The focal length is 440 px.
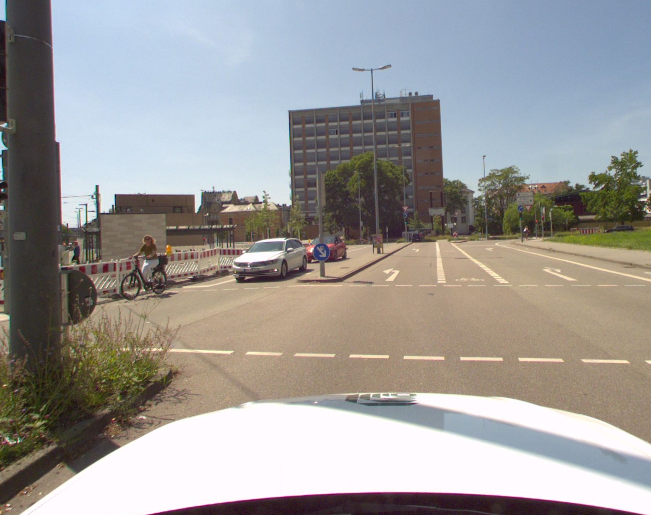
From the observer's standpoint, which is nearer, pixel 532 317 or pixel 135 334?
pixel 135 334

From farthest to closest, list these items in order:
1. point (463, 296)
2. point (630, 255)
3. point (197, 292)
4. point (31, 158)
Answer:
point (630, 255) → point (197, 292) → point (463, 296) → point (31, 158)

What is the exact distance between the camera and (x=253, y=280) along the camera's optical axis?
644 inches

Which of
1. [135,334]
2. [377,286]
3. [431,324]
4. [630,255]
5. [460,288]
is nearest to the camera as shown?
[135,334]

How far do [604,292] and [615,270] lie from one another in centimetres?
653

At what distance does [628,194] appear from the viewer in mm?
71914

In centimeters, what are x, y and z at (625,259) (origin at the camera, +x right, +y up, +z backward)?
(1324, -12, -1783)

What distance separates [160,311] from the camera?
10.1 m

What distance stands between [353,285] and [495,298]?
14.4 feet

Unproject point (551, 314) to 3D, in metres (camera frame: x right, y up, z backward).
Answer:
(4.05, -1.02, -7.44)

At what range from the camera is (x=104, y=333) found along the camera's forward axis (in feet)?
15.7

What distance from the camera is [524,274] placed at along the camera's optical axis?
47.0 feet

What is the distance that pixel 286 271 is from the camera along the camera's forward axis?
1641cm

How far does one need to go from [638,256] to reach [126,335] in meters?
21.4

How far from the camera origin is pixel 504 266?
17.8 meters

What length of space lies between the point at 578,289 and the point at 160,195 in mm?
54744

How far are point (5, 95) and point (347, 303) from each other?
23.1 feet

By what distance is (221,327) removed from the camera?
24.8 ft

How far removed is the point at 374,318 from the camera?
788 centimetres

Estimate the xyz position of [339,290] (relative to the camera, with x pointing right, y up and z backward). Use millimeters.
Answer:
(433, -868, -11839)

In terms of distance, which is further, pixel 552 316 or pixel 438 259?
pixel 438 259

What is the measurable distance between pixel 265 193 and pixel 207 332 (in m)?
35.3
